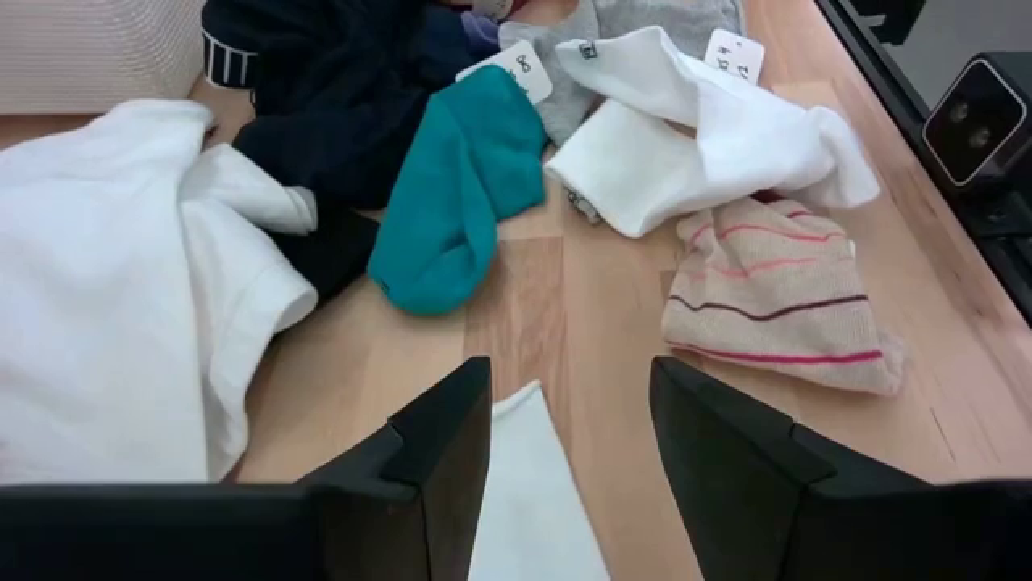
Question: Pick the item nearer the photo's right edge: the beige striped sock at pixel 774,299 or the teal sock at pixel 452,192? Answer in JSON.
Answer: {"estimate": "the beige striped sock"}

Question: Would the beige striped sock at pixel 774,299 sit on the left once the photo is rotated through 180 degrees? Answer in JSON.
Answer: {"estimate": "yes"}

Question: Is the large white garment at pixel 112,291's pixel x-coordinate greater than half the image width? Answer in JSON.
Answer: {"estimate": "no"}

